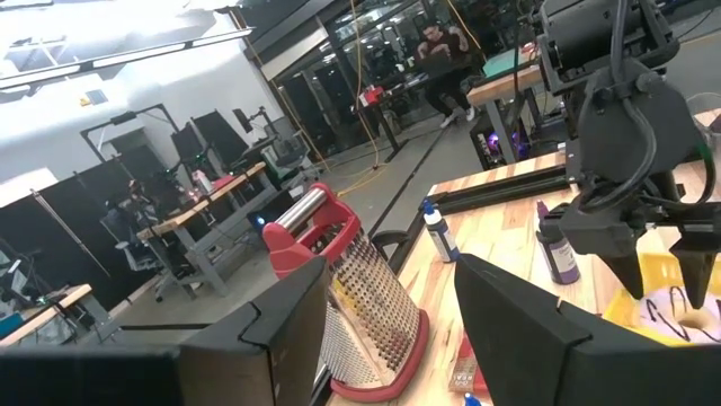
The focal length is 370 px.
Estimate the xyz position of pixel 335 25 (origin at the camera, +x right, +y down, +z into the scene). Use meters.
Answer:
(-0.371, -2.421, 4.857)

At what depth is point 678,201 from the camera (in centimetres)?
29.3

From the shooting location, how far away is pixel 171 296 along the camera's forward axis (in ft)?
13.960

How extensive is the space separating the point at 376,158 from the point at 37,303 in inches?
161.56

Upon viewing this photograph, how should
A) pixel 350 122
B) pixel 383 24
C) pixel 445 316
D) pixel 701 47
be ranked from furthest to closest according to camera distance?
1. pixel 350 122
2. pixel 383 24
3. pixel 701 47
4. pixel 445 316

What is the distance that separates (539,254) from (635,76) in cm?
37.9

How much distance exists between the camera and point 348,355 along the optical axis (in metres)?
0.435

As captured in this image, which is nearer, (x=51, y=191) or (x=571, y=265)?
(x=571, y=265)

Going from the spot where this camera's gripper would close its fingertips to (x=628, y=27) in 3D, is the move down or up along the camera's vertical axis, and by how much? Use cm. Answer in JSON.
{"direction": "up", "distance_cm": 15.3}

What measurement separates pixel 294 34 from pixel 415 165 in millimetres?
2579

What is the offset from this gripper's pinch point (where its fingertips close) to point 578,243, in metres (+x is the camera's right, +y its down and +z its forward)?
(0.171, 0.012, 0.196)

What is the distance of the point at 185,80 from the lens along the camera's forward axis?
491.4cm

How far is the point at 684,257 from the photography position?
0.296 m

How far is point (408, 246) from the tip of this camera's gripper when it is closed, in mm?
662

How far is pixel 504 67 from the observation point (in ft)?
7.076

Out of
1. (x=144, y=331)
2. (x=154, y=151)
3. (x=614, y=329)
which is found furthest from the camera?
(x=154, y=151)

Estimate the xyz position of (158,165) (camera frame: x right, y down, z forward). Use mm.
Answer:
(-2395, -485, 4244)

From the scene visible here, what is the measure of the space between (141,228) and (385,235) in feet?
12.328

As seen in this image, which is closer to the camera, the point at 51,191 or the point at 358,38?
the point at 51,191

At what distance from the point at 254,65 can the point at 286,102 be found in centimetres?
77.1

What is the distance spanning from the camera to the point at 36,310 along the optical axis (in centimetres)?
239.6

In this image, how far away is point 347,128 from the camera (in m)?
5.323

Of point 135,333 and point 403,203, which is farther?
point 135,333

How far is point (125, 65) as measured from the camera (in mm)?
4556

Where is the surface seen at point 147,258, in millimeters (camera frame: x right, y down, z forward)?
(-2412, 582, 4048)

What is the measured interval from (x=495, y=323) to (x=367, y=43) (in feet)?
17.084

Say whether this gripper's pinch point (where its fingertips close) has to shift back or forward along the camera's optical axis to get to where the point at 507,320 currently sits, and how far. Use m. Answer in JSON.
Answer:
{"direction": "back", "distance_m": 0.033}
